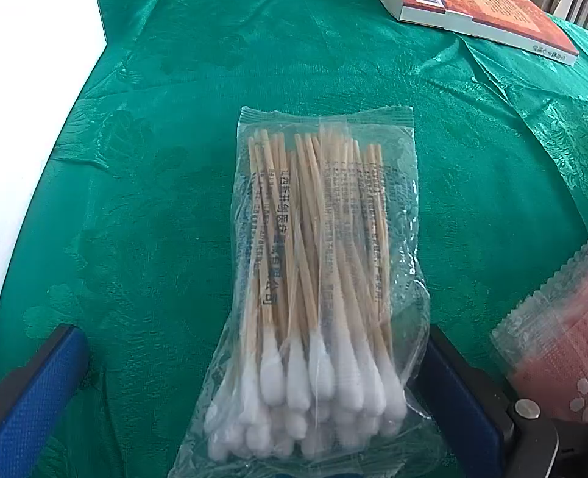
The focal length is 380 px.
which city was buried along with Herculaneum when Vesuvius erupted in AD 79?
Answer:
Pompeii was buried in that eruption.
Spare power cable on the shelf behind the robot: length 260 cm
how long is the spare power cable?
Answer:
260 cm
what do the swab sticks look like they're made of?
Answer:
They look like wood or bamboo.
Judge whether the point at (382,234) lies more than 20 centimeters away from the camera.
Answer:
nope
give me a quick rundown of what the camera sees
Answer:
A clear plastic packet of cotton swabs lies in the middle of a shiny green cloth, between the two blue and black gripper fingers. Part of a book shows at the top right, and a clear packet with something pinkish-red inside is at the right edge.
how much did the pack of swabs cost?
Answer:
Can't tell from the photo.
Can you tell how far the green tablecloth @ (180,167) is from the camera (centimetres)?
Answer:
The green tablecloth @ (180,167) has a depth from the camera of 14.8 centimeters.
